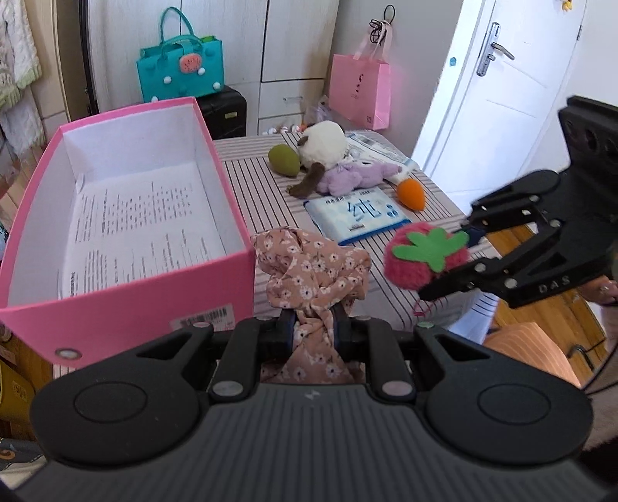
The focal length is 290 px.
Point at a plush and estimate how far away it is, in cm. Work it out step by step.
Position in the image: (338, 182)
Endpoints: (316, 186), (394, 164)
Size in pixels = sqrt((394 - 316)^2 + (186 - 164)^2) = 81 px
Actual size ≈ 11.6 cm
Depth = focal length * actual size / size in pixels = 290 * 11.6 / 81 = 41.5 cm
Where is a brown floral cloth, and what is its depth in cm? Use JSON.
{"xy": [314, 274], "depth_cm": 14.3}
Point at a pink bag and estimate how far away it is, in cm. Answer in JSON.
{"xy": [359, 80], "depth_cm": 99.6}
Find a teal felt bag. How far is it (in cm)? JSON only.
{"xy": [185, 65], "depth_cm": 74.6}
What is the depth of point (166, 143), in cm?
35.9
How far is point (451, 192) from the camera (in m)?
1.244
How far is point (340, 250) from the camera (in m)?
0.154
